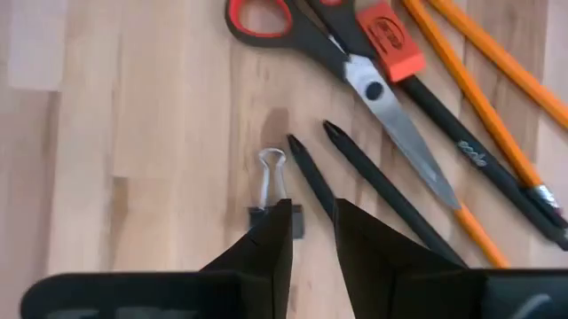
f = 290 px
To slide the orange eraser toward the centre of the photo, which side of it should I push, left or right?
right
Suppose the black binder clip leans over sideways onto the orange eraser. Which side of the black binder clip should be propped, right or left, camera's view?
right
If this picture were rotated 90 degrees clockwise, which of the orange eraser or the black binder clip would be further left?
the black binder clip
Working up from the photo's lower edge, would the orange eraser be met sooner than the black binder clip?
no
